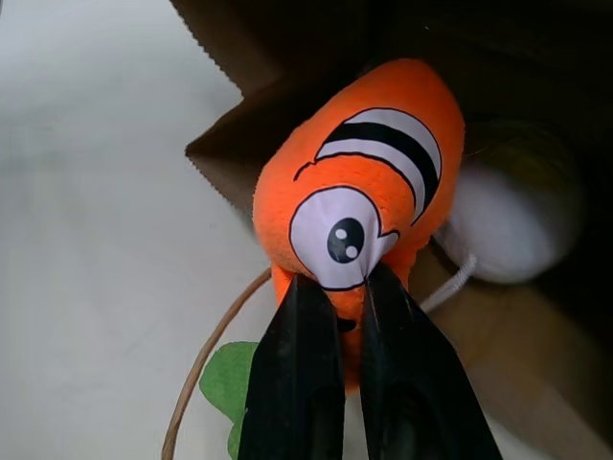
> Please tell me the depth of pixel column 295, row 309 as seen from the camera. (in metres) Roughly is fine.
0.07
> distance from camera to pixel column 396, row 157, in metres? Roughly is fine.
0.08
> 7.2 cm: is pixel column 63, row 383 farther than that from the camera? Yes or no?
Yes.
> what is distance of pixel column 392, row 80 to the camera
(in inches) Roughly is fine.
4
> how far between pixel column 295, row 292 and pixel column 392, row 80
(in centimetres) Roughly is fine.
6
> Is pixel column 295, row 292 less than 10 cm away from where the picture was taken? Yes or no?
Yes.
